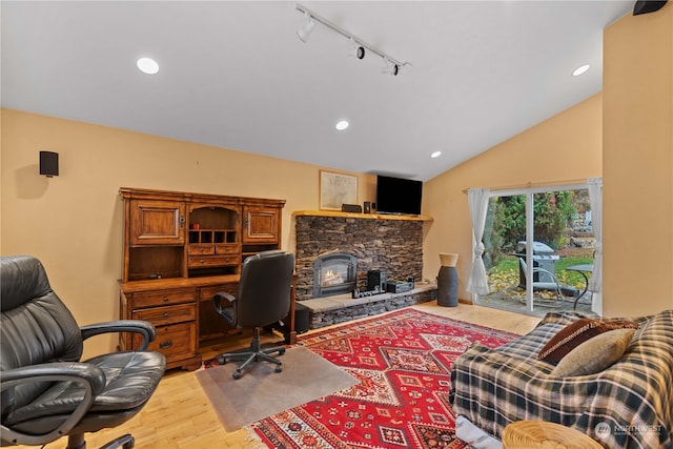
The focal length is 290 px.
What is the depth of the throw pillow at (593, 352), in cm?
139.6
